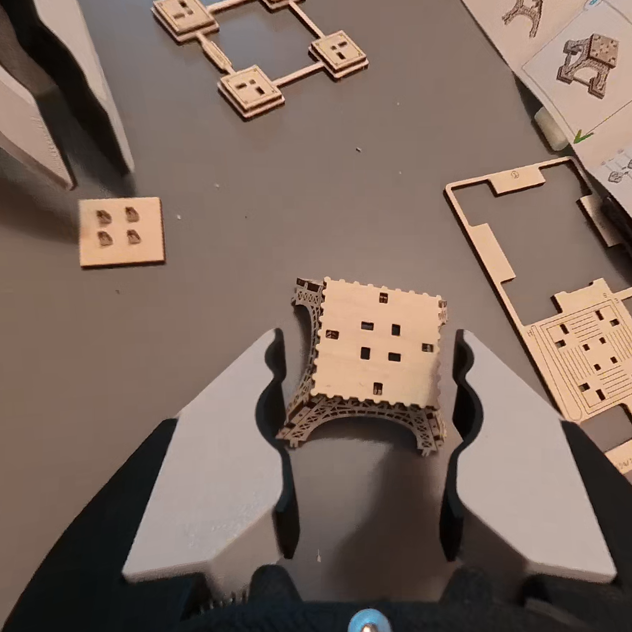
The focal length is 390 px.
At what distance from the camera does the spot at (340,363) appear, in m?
The camera is 0.136 m from the spot at (340,363).

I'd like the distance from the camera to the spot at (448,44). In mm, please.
It's 257 mm away.

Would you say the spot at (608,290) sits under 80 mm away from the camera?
No

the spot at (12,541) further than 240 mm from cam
No

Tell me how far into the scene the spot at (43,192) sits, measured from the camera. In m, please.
0.197 m from the camera.

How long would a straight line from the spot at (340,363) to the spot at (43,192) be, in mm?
Just about 156 mm.

